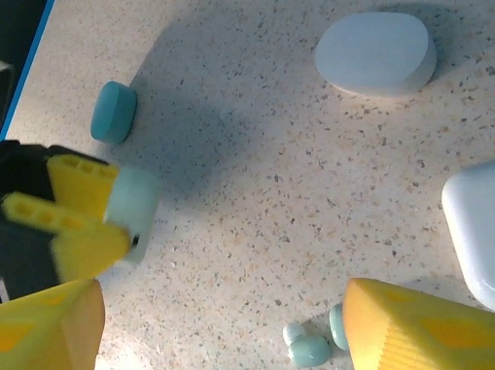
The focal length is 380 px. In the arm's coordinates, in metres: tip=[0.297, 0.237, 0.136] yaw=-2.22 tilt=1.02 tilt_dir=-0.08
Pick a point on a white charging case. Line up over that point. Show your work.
White charging case: pixel (484, 196)
Going straight down, the gripper lands at: (394, 294)
Error right in the picture ≈ 0.048 m
Error up in the picture ≈ 0.036 m
Picture right, in the arm's axes = (cos(yaw), sin(yaw)) = (cos(-2.22), sin(-2.22)) = (-0.605, -0.797)
Picture up, in the arm's axes = (-sin(yaw), cos(yaw)) = (0.797, -0.605)
Move = error right × picture right + error up × picture up = 0.048 × (-0.605, -0.797) + 0.036 × (0.797, -0.605) = (0.000, -0.060) m
Goal = tip + move = (0.297, 0.237) + (0.000, -0.060) = (0.297, 0.177) m
Length of the move = √(0.000² + (-0.060)²) = 0.060 m
Already lined up (within 0.02 m)? 0.060 ≥ 0.02, so no
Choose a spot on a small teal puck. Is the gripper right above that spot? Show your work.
Small teal puck: pixel (115, 107)
Going straight down, the gripper lands at: (394, 294)
Error right in the picture ≈ -0.213 m
Error up in the picture ≈ 0.163 m
Picture right, in the arm's axes = (cos(yaw), sin(yaw)) = (cos(-2.22), sin(-2.22)) = (-0.605, -0.797)
Picture up, in the arm's axes = (-sin(yaw), cos(yaw)) = (0.797, -0.605)
Move = error right × picture right + error up × picture up = -0.213 × (-0.605, -0.797) + 0.163 × (0.797, -0.605) = (0.259, 0.071) m
Goal = tip + move = (0.297, 0.237) + (0.259, 0.071) = (0.556, 0.308) m
Length of the move = √(0.259² + 0.071²) = 0.269 m
Lined up (within 0.02 m)? 0.269 ≥ 0.02, so no
